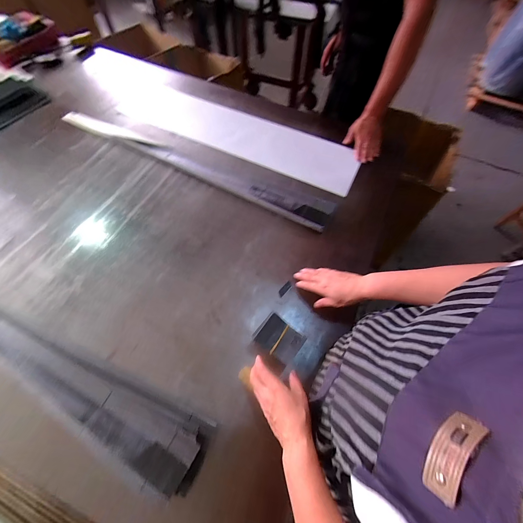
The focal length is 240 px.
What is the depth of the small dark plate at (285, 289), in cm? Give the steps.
Edges: (291, 282), (278, 295)
True span ≈ 4.5 cm
Span in pixels = √((291 - 278)² + (295 - 282)²) = 18 px
Distance = focal length · true span / span in pixels = 240 · 4.5 / 18 = 60.0 cm
